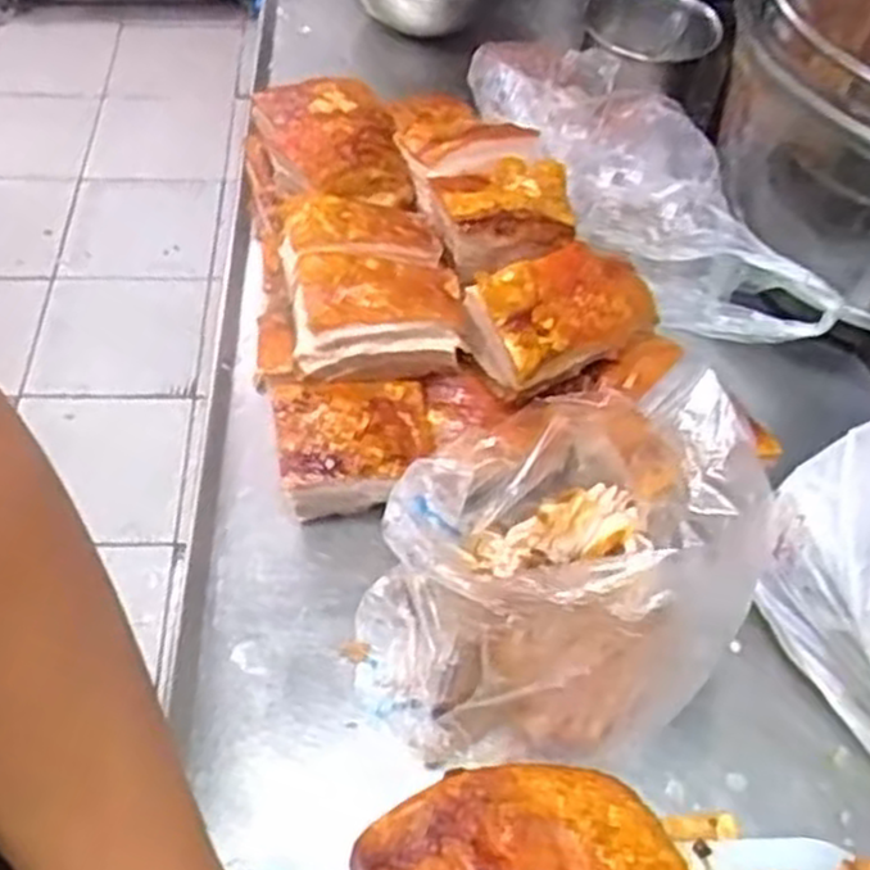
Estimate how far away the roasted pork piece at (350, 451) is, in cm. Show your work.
Endpoints: (276, 448), (434, 448)
Actual span ≈ 9.6 cm
Apparent span = 434 - 276 = 158 px
Focal length ≈ 990 px
Distance from the camera = focal length * actual span / apparent span = 990 * 9.6 / 158 = 60.2 cm
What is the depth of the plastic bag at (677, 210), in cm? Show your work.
Endpoints: (523, 43), (775, 343)
Actual span ≈ 29.9 cm
Apparent span = sqrt((775 - 523)^2 + (343 - 43)^2) = 392 px
Distance from the camera = focal length * actual span / apparent span = 990 * 29.9 / 392 = 75.5 cm
